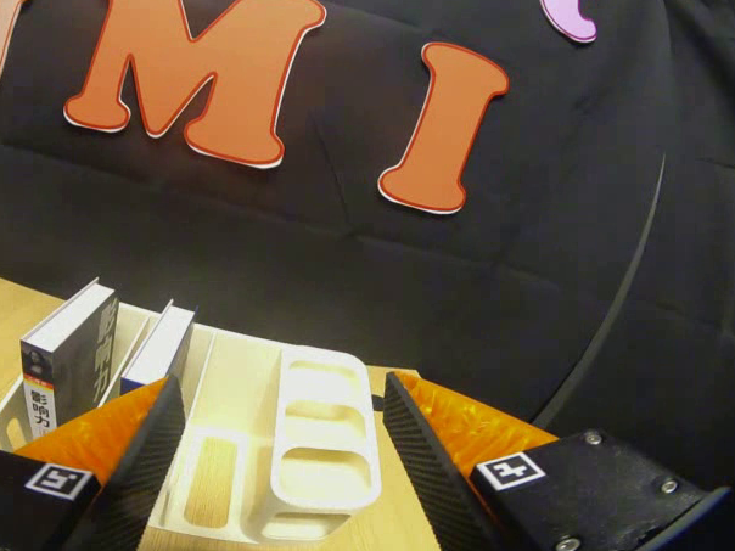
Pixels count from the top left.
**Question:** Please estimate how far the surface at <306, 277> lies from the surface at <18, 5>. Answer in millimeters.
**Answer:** 753

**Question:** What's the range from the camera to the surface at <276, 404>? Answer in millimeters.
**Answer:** 343

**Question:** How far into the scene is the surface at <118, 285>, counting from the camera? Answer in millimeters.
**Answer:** 574

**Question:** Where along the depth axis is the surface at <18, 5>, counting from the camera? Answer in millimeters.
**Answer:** 287

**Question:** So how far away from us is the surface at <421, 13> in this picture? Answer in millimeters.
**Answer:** 458

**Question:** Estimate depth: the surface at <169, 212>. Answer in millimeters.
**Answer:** 526

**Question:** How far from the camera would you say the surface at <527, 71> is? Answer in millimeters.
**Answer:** 529

